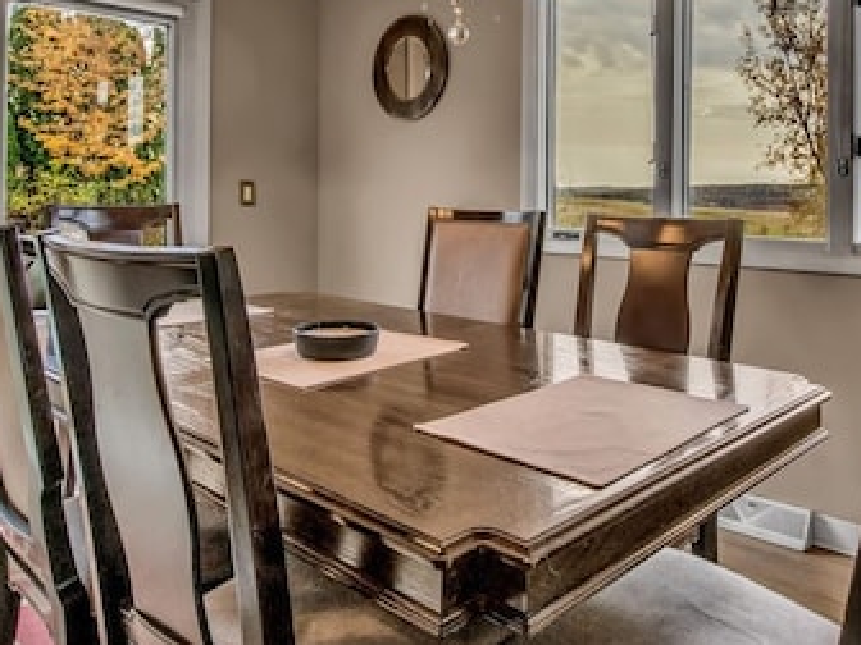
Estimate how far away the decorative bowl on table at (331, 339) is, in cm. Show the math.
Edge pixels: (294, 341), (378, 341)
True size ≈ 17.8 cm
Apparent size = 378 − 294 = 84 px
Focal length ≈ 790 px
Distance from the camera = focal length × true size ÷ apparent size = 790 × 17.8 ÷ 84 = 167.4 cm
